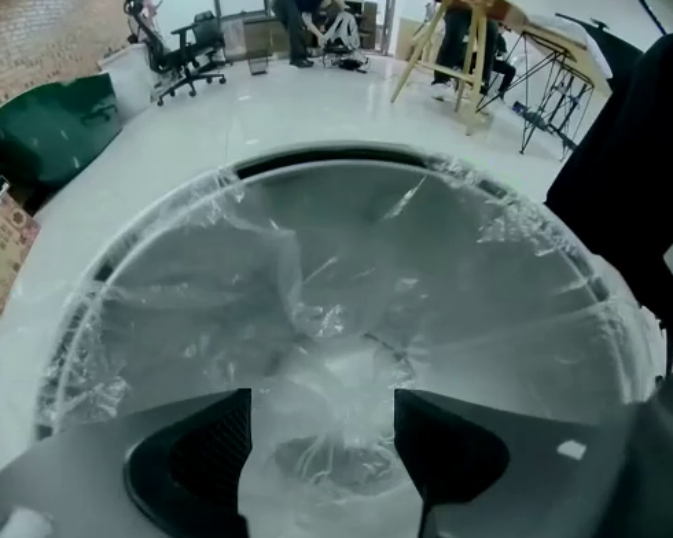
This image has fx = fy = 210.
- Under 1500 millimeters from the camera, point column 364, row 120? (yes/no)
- Yes.
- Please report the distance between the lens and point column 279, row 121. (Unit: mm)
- Approximately 822 millimeters.
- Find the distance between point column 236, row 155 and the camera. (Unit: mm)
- I'd estimate 640 millimeters.
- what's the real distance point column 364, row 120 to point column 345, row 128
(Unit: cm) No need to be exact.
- approx 16 centimeters
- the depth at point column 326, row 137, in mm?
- Roughly 728 millimeters.
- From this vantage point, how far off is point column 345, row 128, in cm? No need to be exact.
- 79 centimeters from the camera.
